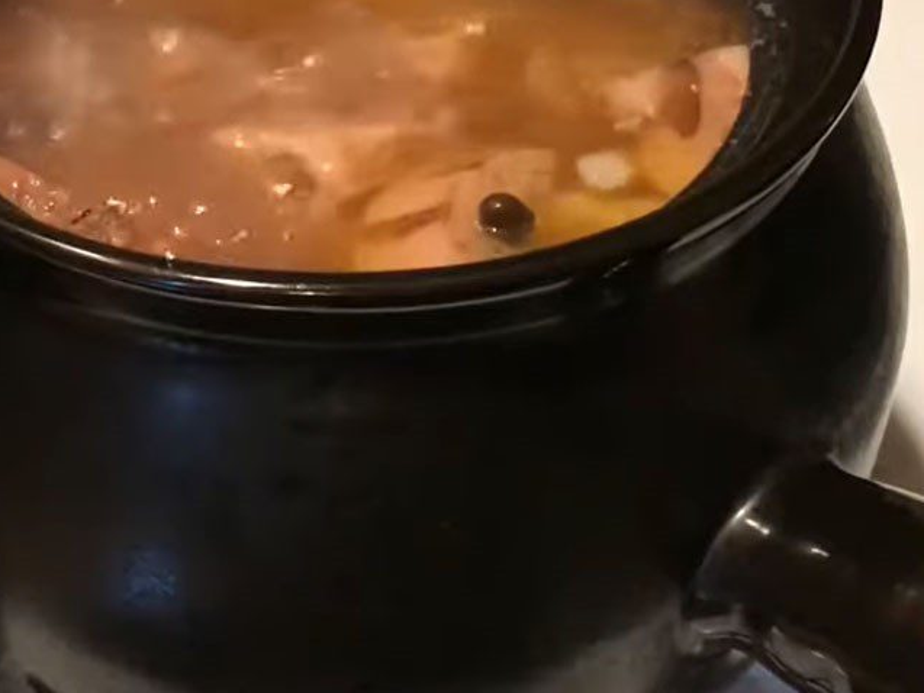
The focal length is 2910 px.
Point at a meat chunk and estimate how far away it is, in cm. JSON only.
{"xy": [448, 212], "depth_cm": 62.8}
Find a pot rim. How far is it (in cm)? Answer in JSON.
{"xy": [389, 284], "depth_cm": 53.4}
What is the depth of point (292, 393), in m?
0.552
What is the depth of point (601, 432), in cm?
56.1
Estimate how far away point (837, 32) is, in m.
0.612
